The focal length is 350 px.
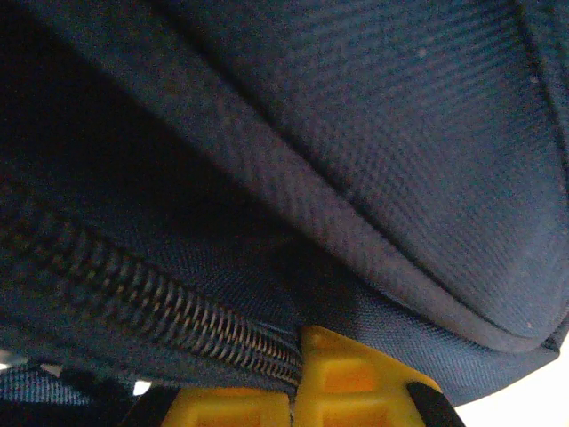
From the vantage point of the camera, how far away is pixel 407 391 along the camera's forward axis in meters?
0.060

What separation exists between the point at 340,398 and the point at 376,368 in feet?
0.043

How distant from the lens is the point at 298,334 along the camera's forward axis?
0.085 metres

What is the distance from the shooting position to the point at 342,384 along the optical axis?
7.2cm

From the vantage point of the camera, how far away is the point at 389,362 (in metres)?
0.070

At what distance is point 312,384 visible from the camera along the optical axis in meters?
0.063

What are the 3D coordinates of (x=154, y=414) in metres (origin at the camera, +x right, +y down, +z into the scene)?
(-0.020, 0.031, 0.054)

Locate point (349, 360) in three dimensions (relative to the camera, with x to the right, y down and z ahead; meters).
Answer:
(0.014, 0.030, 0.072)

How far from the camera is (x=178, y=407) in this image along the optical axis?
0.184 feet

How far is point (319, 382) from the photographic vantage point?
0.065 m

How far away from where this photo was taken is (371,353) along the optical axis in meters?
0.074

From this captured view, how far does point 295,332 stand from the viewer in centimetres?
8.6

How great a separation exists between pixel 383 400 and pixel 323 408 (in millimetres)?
11

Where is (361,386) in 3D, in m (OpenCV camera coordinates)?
(0.016, 0.035, 0.071)
